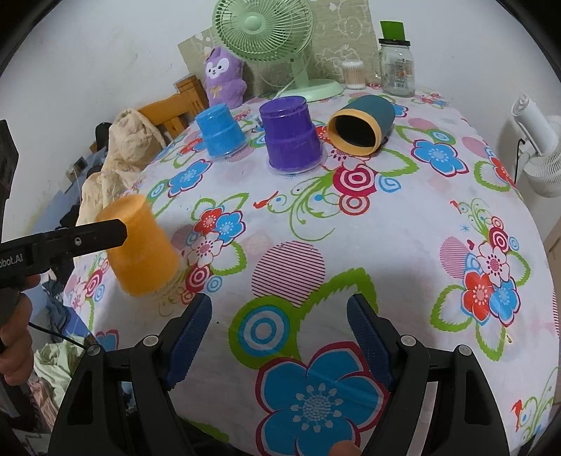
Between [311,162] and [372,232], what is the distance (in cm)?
11.3

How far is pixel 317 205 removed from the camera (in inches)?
8.13

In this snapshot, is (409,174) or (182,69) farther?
(182,69)

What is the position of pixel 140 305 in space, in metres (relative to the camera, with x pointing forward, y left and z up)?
(0.189, 0.148, -0.070)

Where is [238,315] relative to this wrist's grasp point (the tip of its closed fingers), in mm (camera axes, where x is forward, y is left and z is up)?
(29, 32, -22)

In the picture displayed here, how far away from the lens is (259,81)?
0.541 meters

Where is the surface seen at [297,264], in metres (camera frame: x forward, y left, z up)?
(0.173, -0.015, -0.019)

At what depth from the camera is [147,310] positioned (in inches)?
7.19

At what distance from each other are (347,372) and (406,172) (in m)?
0.209

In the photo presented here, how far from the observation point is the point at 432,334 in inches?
4.26

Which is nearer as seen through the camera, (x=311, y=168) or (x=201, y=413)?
(x=201, y=413)

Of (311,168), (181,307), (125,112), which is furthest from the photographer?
(125,112)

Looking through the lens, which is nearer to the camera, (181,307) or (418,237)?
(418,237)

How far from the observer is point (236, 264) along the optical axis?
190 millimetres

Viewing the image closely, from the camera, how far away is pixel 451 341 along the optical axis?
0.326 feet

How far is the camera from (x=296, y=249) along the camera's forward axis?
0.597 ft

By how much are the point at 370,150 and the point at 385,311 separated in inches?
7.61

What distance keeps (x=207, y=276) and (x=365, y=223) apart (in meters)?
0.150

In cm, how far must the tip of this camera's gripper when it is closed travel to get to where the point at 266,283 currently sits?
4.2

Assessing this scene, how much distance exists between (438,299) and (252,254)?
0.520ft

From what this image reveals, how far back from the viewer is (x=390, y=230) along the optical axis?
167mm

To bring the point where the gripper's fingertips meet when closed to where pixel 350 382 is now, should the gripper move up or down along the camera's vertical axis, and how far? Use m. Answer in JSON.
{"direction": "down", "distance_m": 0.052}

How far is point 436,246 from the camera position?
0.473 ft

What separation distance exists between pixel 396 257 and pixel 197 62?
79.5 centimetres

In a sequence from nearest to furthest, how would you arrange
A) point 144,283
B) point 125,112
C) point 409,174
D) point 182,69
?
point 144,283, point 409,174, point 182,69, point 125,112

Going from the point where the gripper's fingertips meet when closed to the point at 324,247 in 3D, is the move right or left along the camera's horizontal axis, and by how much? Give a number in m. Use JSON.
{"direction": "right", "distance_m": 0.036}

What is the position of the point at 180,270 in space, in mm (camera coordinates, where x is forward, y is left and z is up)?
(203, 100, -31)
